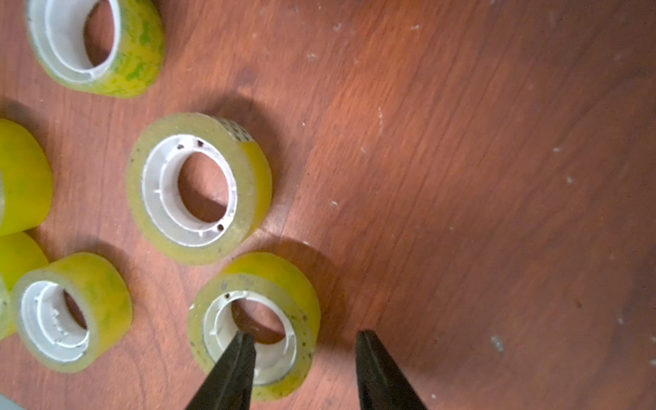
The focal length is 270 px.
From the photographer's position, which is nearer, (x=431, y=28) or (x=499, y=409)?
(x=431, y=28)

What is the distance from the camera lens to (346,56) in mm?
87

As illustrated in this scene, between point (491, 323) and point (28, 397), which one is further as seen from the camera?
point (28, 397)

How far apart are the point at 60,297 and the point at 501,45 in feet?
0.655

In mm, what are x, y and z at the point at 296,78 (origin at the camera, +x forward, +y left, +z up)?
(90, 11, 40)

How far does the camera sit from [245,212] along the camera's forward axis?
85mm

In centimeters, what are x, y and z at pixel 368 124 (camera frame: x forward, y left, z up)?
(9.1, -1.3, 2.6)

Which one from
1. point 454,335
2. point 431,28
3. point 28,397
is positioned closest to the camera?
point 431,28

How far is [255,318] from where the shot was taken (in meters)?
0.112

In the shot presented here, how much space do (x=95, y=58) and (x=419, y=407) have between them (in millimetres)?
153

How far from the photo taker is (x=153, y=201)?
0.089 m

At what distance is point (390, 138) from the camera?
0.298 feet

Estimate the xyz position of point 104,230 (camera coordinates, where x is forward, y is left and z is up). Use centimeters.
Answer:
(11.2, 10.0, -1.1)

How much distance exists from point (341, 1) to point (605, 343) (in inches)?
5.45

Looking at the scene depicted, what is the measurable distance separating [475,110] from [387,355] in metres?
0.076

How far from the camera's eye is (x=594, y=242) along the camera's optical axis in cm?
9.2

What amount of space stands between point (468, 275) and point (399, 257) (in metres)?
0.024

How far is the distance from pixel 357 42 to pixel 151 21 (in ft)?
0.234

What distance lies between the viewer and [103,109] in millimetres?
101

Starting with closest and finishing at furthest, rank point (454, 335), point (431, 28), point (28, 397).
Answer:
point (431, 28), point (454, 335), point (28, 397)

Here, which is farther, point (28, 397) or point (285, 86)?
point (28, 397)

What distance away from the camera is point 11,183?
0.318ft

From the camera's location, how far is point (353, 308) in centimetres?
10.6
